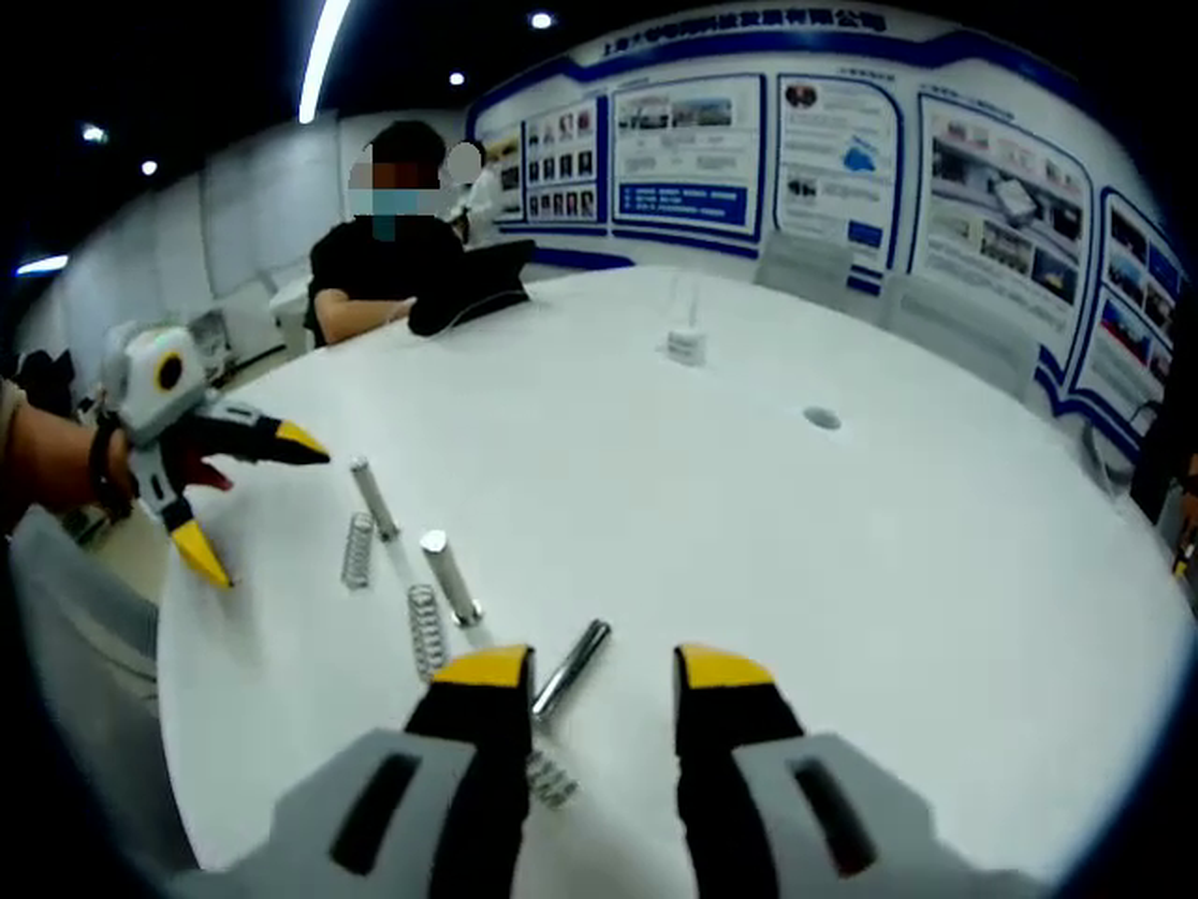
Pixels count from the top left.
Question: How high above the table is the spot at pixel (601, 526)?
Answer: 0.000 metres

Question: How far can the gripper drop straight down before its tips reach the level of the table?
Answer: 0.048 metres

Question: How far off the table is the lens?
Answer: 0.173 metres

